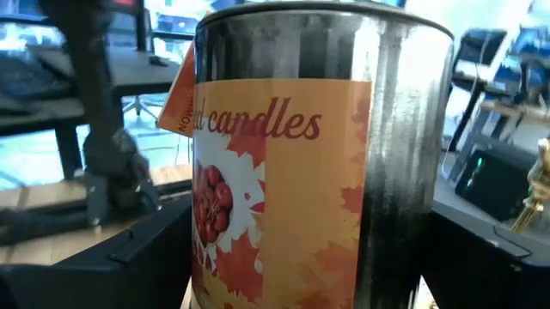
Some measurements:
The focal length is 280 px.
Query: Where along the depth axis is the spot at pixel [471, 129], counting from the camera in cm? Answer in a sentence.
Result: The range from the camera to the spot at pixel [471, 129] is 298.2 centimetres.
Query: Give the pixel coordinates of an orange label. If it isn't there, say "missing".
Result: [284, 197]
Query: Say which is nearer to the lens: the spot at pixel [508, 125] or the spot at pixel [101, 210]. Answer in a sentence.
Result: Looking at the spot at pixel [508, 125] and the spot at pixel [101, 210], the camera sits closer to the spot at pixel [101, 210].
